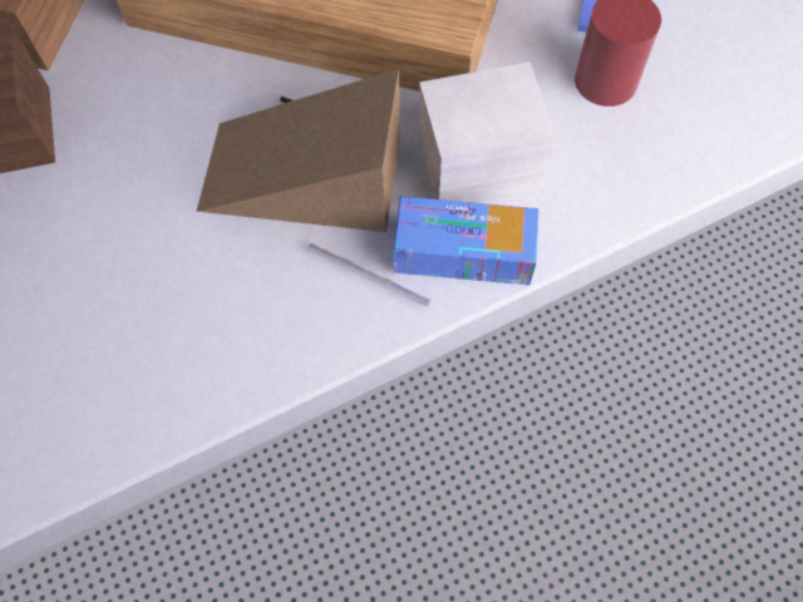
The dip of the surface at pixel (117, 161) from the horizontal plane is 0 deg.
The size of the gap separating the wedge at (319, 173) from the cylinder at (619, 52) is 9 cm.
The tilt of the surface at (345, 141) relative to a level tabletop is 31 deg.
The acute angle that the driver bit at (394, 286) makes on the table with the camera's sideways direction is 28 deg.
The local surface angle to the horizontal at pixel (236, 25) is 90 deg.
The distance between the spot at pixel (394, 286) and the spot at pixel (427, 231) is 3 cm.
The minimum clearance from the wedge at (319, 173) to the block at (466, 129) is 1 cm.
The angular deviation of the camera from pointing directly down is 24 deg.
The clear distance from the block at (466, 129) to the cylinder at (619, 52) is 3 cm.
